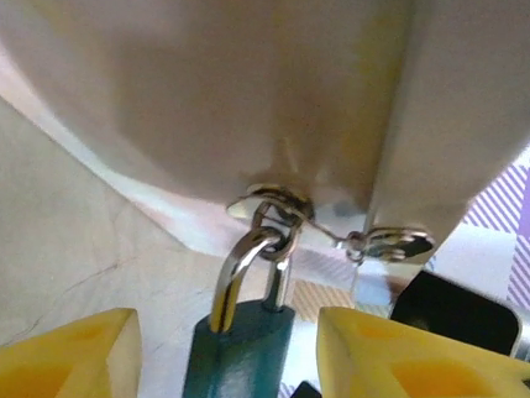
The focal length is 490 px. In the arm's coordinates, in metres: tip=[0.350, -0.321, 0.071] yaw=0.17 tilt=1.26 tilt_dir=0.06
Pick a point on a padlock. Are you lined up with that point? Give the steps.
Padlock: pixel (237, 364)
Going straight down, the gripper lands at: (228, 332)
Offset right in the picture ~ -0.005 m
Offset up in the picture ~ -0.001 m
Picture right, in the arm's axes = (cos(yaw), sin(yaw)) = (cos(0.17), sin(0.17)) = (0.986, 0.169)
Picture up, in the arm's axes = (-sin(yaw), cos(yaw)) = (-0.169, 0.986)
Move = offset right * picture right + offset up * picture up = -0.005 * (0.986, 0.169) + (-0.001) * (-0.169, 0.986) = (-0.005, -0.002) m
Target = tip + move = (0.350, -0.321) + (-0.005, -0.002) = (0.345, -0.323) m
Length of the move = sqrt((-0.005)**2 + (-0.002)**2) = 0.005 m
Lined up (within 0.02 m)? 0.005 < 0.02, so yes
